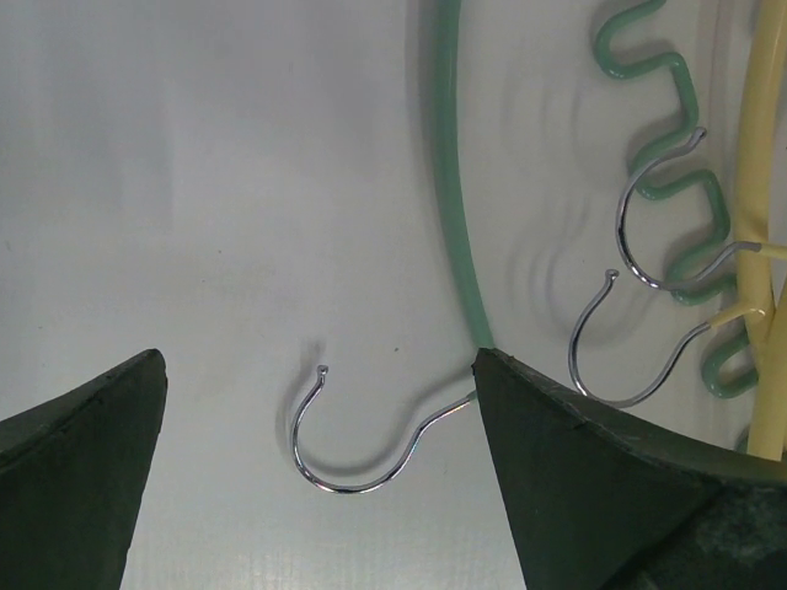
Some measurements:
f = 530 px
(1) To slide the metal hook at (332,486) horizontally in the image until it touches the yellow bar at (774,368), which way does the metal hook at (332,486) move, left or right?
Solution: Right
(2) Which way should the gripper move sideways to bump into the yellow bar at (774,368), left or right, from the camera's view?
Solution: Right
